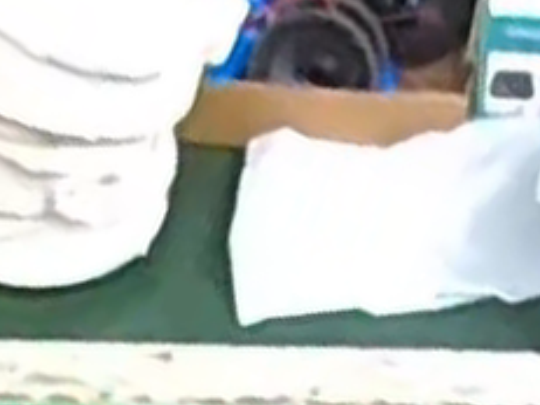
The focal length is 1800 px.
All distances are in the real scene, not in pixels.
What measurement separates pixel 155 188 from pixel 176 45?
0.106 m

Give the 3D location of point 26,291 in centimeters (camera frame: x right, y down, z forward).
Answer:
(-12.6, 4.6, 93.7)

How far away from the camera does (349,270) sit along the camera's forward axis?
3.102 feet

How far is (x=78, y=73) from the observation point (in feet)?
2.696

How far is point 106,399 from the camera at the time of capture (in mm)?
902

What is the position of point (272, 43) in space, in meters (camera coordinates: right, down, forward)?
(0.001, -0.092, 1.049)

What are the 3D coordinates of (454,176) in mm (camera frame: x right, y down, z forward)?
(99, -14, 966)

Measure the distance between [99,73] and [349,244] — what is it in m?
0.196

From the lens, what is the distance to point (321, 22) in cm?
103.8

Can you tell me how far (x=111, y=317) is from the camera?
94.0 cm

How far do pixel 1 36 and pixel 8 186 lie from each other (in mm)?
89

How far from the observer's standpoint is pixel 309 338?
933mm

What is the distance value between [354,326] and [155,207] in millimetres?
121

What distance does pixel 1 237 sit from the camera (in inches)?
35.83

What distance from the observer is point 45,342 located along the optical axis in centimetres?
92.9

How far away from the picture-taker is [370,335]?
0.925 m
